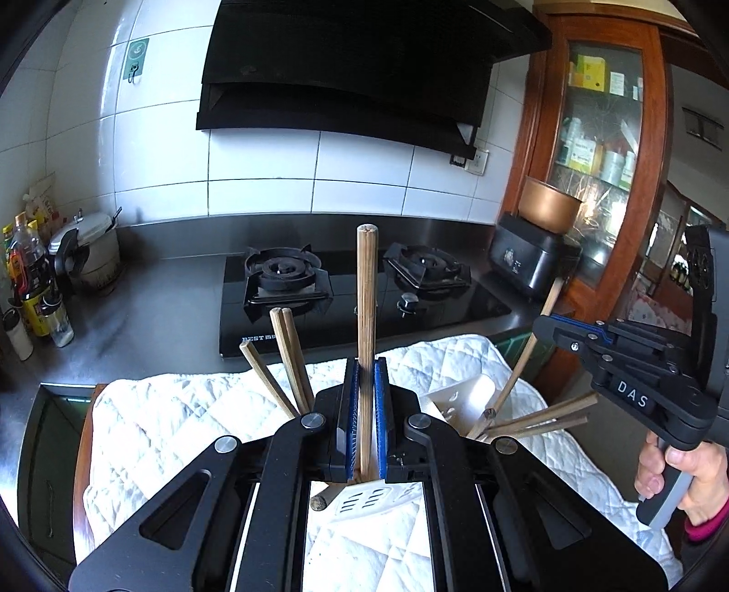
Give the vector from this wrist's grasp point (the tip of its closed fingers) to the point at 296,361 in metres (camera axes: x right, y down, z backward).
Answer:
(-0.044, 0.007, -0.038)

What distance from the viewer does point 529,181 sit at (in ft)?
2.550

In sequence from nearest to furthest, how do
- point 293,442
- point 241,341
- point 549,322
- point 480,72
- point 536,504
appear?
1. point 536,504
2. point 293,442
3. point 549,322
4. point 241,341
5. point 480,72

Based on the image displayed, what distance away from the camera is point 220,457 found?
0.061 meters

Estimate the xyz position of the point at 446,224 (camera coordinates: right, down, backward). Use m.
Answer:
(0.311, -0.276, -1.057)

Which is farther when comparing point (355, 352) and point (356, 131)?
point (356, 131)

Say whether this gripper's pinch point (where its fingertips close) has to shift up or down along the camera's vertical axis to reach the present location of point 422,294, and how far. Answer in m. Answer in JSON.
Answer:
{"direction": "up", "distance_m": 0.036}

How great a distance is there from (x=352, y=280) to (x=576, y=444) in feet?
2.149

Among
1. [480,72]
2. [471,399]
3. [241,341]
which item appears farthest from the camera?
[480,72]

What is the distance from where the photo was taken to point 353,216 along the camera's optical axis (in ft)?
2.940

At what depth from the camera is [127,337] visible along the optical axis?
412 mm

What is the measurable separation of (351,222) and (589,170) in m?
0.966

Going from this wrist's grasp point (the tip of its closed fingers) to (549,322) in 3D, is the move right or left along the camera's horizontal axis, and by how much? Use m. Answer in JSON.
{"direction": "right", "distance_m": 0.126}

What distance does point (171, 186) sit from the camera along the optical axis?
631 mm

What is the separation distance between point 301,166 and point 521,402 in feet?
2.695

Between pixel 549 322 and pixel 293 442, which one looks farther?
pixel 549 322

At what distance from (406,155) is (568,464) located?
95.7cm

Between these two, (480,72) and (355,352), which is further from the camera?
(480,72)

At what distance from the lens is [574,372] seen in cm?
87.7

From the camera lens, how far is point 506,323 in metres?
0.689

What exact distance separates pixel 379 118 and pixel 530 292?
72.1 cm

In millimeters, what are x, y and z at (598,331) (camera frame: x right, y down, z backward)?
(155, 25, -141)

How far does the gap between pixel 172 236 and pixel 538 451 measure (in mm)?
1010

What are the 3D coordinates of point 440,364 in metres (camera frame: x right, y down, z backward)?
(0.131, 0.127, -0.484)

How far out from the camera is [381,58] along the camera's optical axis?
579 mm

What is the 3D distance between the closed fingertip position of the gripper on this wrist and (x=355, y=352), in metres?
0.398

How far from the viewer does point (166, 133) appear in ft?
1.773
